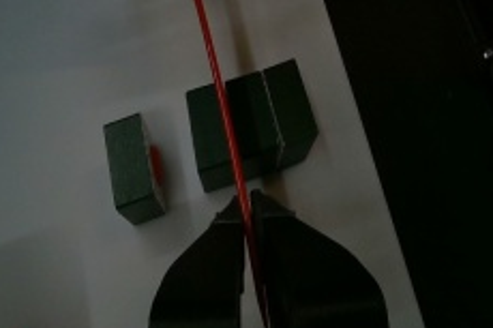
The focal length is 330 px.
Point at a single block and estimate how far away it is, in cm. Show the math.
Location: (136, 170)
Endpoints: (110, 174), (152, 166)
Span in the image = √((152 - 110)² + (174 - 166)²) = 43 px
Real span ≈ 2.2 cm
Distance = focal length × real span / span in the image = 330 × 2.2 / 43 = 16.9 cm
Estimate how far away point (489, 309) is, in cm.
18.3
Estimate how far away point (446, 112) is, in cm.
21.6
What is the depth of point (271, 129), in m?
0.17
